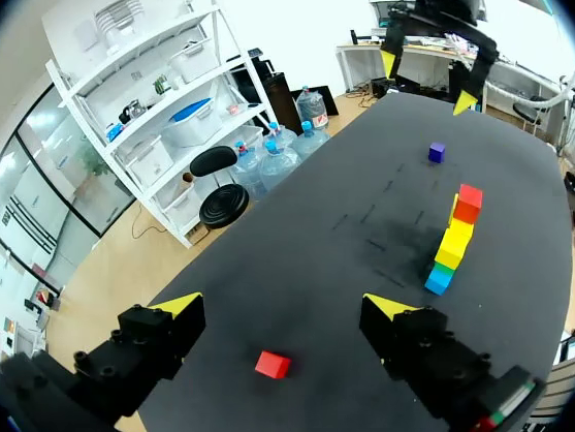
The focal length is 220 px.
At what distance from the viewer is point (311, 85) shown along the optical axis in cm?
226.2

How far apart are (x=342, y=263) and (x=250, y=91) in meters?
1.82

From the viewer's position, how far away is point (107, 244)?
217.1cm

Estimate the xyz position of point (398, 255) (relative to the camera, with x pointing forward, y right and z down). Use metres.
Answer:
(0.293, 0.168, 0.059)

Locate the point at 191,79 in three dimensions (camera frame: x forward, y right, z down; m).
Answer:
(1.102, -0.613, -0.888)

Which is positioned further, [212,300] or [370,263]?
[212,300]

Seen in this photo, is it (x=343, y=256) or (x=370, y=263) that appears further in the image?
(x=343, y=256)

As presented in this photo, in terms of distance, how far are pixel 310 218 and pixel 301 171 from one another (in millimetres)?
147

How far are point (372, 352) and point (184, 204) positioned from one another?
148.2 cm

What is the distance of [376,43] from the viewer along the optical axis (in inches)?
67.83

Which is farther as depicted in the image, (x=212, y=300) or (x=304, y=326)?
(x=212, y=300)

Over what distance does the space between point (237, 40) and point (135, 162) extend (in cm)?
105.5

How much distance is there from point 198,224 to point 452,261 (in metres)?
1.81

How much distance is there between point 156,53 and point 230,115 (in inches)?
34.70

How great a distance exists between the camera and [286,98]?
1.78 meters

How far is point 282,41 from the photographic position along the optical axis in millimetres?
1745

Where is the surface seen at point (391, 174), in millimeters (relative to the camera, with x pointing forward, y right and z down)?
(404, 214, -86)

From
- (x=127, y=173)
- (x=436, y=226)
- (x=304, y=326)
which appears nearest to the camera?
(x=304, y=326)

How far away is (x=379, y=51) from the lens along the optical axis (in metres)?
2.27

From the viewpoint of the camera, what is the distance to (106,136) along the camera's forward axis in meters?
0.89

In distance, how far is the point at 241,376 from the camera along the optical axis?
9.53 inches

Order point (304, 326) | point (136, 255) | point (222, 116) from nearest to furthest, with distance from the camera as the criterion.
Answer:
point (304, 326)
point (222, 116)
point (136, 255)

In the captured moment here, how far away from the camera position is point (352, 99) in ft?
7.87
